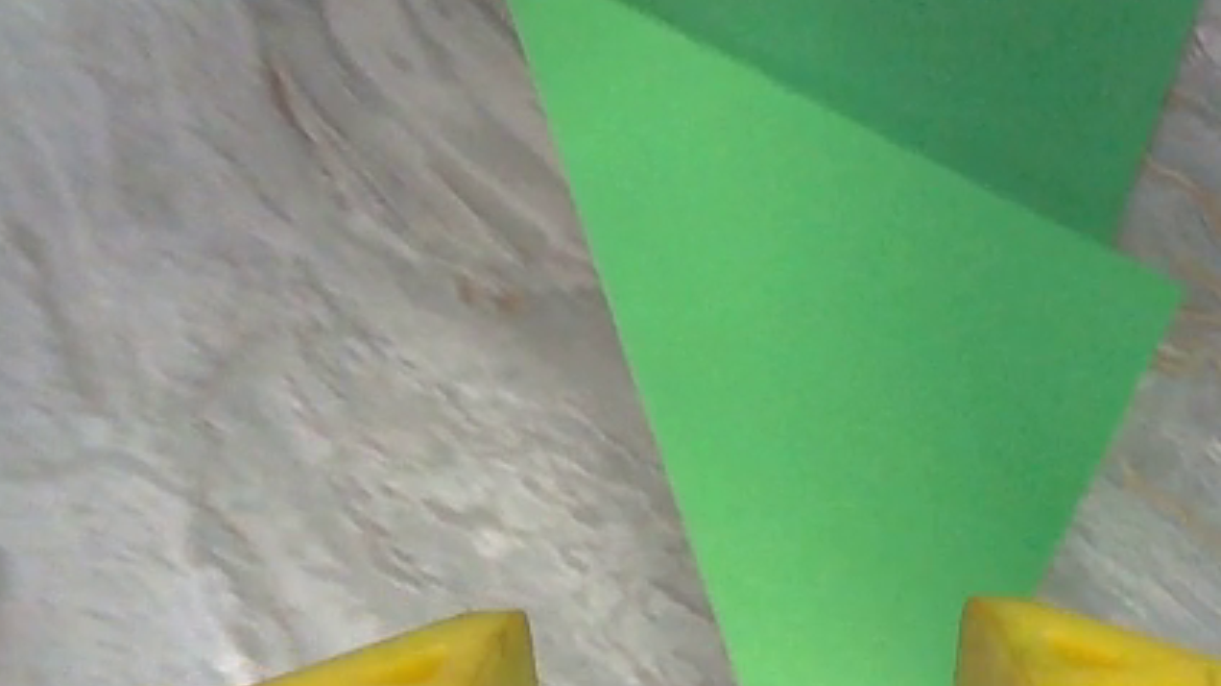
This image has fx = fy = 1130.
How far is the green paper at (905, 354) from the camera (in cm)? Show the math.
True size: about 6.4 cm
Edge pixels: (658, 439), (1151, 271)
Size in the image = sqrt((1151 - 658)^2 + (439 - 271)^2) = 521 px
Depth = focal length * true size / size in the image = 1130 * 6.4 / 521 = 13.9 cm
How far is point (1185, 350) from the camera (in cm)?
16.4
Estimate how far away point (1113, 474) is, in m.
0.161
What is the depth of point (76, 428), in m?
0.198
